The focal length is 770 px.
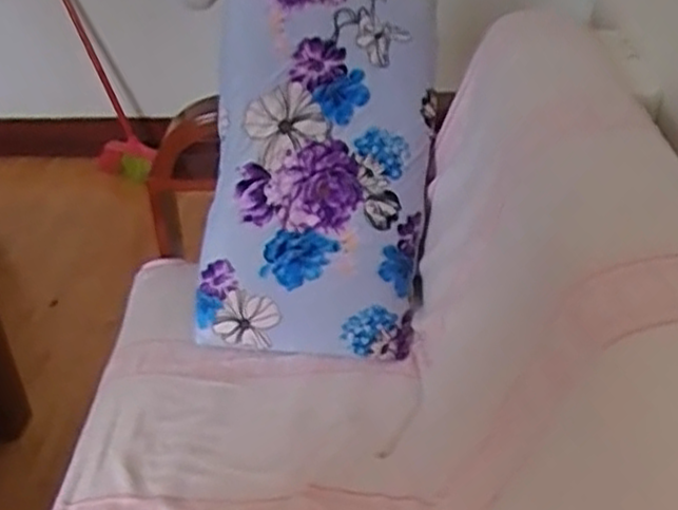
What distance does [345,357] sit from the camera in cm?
124.5

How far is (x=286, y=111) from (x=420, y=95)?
228 mm

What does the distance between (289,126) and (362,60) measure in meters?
0.16

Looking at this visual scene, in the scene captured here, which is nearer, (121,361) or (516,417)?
(516,417)

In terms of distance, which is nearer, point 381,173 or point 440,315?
point 440,315

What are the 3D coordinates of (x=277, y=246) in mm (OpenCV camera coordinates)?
(-99, -14, 1254)

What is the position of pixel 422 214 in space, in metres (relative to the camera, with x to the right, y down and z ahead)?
(0.141, -0.068, 1.304)

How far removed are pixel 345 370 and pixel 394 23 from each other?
58.0cm

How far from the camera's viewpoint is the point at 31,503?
152.4 centimetres

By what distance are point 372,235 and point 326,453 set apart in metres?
0.36

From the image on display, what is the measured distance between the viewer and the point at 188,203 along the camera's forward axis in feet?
7.52

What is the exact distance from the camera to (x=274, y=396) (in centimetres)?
118.4

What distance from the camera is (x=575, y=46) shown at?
1064mm

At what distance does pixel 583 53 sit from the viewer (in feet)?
3.43

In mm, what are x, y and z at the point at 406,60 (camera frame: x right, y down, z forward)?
(114, -326, 1306)

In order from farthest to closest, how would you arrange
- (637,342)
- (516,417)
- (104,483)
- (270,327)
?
(270,327), (104,483), (516,417), (637,342)

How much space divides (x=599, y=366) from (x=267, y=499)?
54.9cm

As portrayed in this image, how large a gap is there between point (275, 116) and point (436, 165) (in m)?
0.28

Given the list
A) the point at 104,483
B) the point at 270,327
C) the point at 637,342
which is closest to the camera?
the point at 637,342

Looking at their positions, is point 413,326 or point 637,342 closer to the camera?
point 637,342

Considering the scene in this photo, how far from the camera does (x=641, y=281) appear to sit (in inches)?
25.64

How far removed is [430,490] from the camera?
1.00m

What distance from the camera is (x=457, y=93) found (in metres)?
1.31
